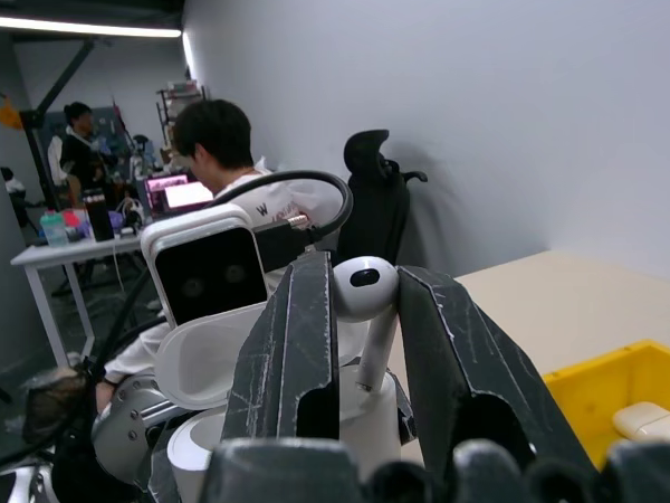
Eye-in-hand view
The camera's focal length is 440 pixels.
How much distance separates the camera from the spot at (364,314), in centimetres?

The depth is 9.7 centimetres.

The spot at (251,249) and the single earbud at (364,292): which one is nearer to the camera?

Looks like the single earbud at (364,292).

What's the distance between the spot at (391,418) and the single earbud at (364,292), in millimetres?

I get 60 millimetres.

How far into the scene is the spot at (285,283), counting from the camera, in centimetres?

About 8.2 centimetres from the camera.

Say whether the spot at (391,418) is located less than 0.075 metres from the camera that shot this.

No.

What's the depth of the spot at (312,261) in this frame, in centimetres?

Roughly 9.2 centimetres.

